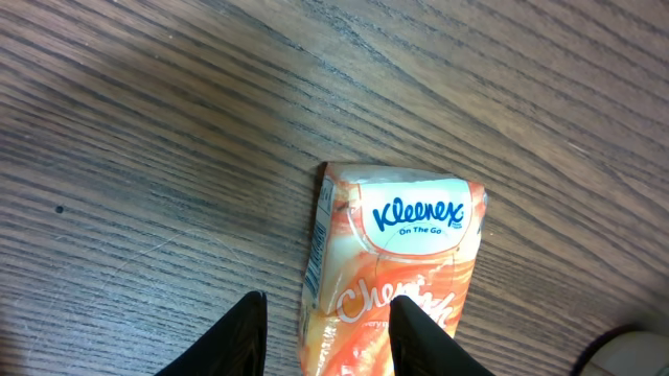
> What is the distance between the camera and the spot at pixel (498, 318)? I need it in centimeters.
15.4 centimeters
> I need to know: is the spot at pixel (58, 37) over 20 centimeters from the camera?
no
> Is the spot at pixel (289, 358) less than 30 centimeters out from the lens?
yes
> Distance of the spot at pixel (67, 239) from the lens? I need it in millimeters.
108 millimeters
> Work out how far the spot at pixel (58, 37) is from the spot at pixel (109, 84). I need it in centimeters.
1.7 centimeters
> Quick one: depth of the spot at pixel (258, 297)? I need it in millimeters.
88 millimeters
